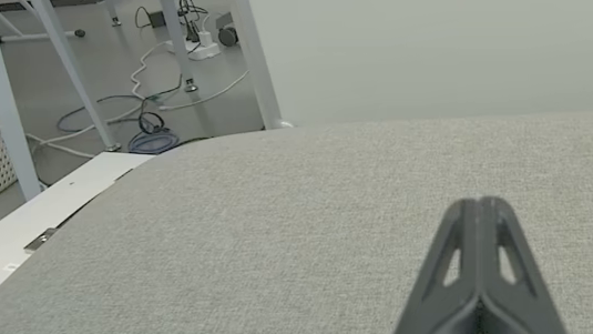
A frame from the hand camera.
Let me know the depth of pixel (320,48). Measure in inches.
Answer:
29
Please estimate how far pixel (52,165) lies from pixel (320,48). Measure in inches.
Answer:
40
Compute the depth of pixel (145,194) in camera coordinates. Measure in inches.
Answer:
19
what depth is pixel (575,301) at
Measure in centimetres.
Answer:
25
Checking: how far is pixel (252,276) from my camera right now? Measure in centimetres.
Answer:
34
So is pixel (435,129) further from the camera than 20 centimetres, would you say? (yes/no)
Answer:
yes
